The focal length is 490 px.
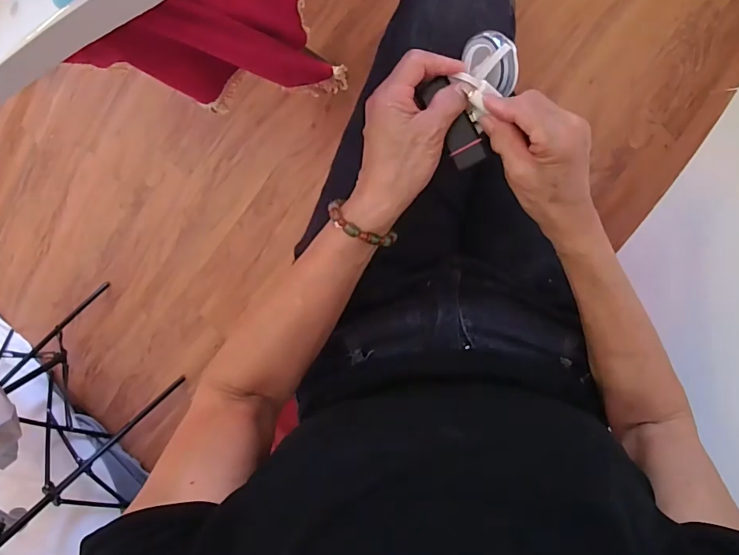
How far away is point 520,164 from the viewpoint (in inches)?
12.60

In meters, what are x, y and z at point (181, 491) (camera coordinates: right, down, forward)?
(-0.105, 0.126, 0.245)

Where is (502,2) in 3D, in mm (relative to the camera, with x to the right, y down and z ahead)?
(145, -282, 434)

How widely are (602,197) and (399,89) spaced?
0.793 m

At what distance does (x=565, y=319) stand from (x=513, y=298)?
0.165 ft

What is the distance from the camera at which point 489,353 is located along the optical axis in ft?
1.228

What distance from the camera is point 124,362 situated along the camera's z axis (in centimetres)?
121.5

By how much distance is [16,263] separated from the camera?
1.194 metres

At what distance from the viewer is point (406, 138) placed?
0.320m

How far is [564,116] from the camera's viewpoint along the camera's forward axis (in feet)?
0.978

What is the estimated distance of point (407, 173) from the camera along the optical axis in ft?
1.070

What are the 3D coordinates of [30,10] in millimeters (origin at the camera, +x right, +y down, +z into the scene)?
(-232, -176, 232)

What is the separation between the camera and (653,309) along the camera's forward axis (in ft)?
2.171

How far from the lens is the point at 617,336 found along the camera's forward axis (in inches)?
13.26
